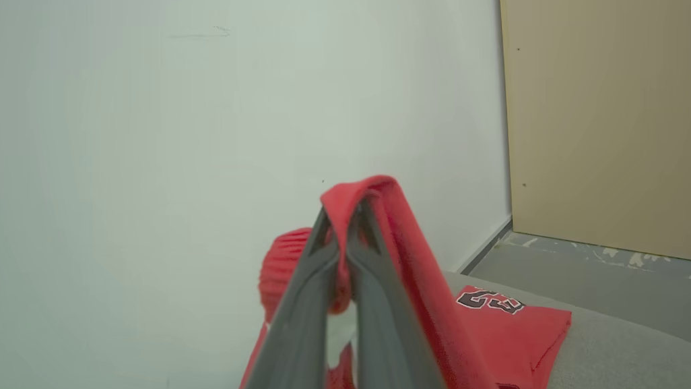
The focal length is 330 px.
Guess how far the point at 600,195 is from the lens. 110.0 centimetres
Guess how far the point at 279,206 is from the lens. 64.3 centimetres
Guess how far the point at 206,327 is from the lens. 55.8 centimetres
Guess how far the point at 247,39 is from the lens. 57.6 centimetres
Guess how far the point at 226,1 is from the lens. 54.6 centimetres
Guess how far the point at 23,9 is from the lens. 37.7 centimetres
